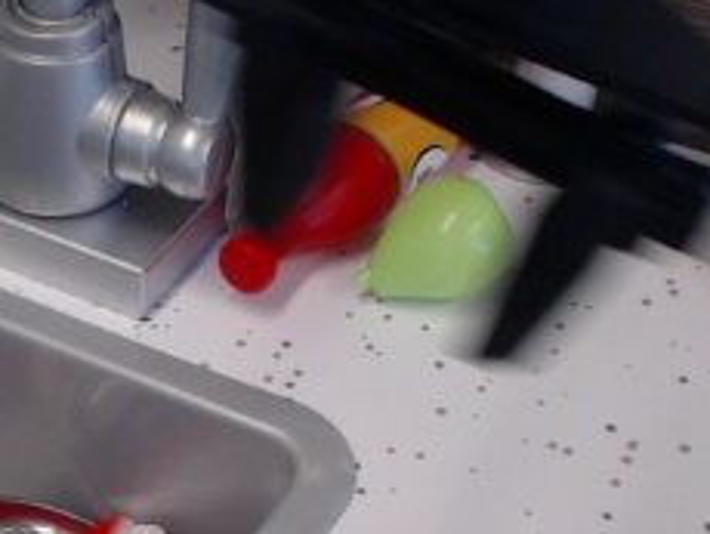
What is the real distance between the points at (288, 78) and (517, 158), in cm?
4.2
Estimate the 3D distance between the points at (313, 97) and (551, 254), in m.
0.056
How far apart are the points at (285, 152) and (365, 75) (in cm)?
2.5
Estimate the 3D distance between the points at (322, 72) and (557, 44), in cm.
5.4
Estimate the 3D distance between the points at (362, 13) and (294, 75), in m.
0.016
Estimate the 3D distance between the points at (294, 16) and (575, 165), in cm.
5.5
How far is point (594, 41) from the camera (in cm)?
30.0
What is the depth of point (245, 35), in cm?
32.6
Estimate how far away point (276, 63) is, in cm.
32.6
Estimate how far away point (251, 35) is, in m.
0.325
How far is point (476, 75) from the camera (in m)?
0.320
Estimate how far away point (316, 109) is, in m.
0.351
